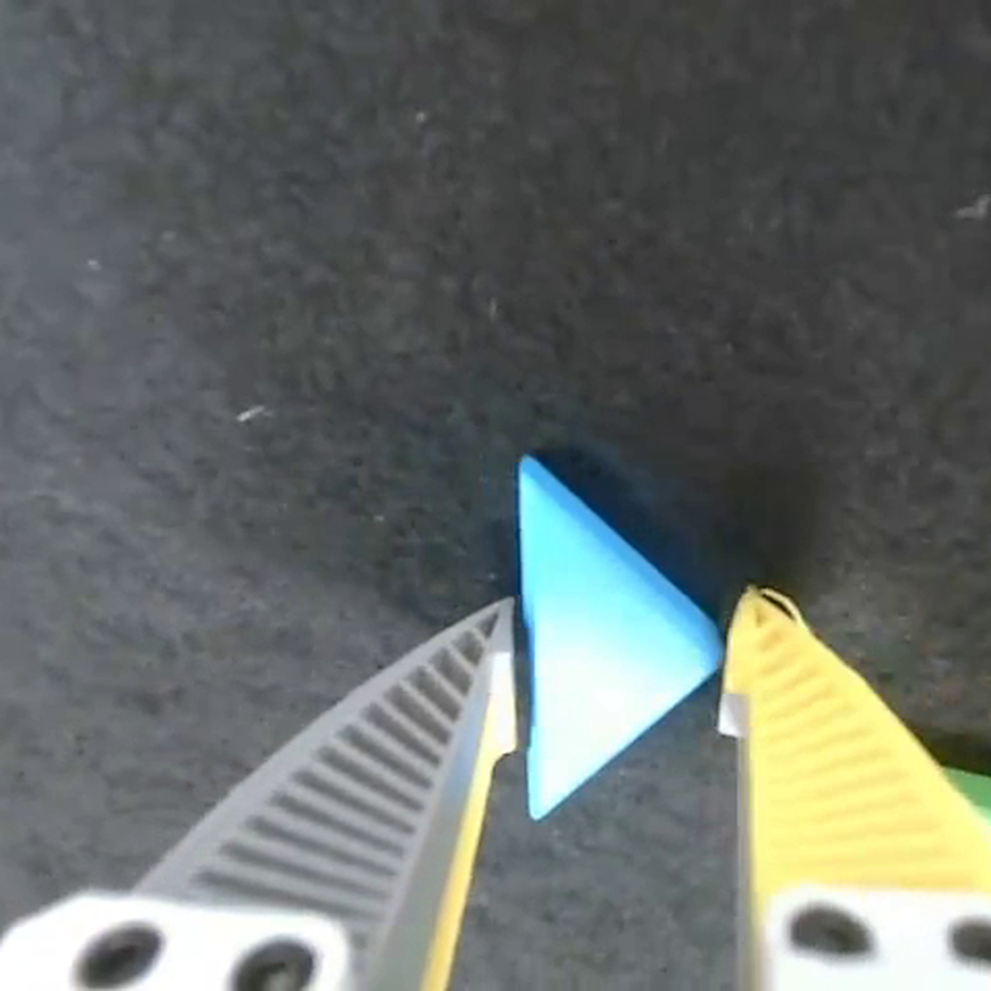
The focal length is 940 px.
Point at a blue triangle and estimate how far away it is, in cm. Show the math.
Location: (622, 645)
Opposite edges: (529, 639), (719, 632)
Apparent span = √((719 - 529)² + (639 - 632)²) = 190 px
Real span ≈ 2.1 cm
Distance from the camera = focal length · real span / apparent span = 940 · 2.1 / 190 = 10.4 cm
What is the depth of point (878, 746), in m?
0.095
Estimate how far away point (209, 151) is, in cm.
9.1
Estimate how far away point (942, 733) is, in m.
0.117
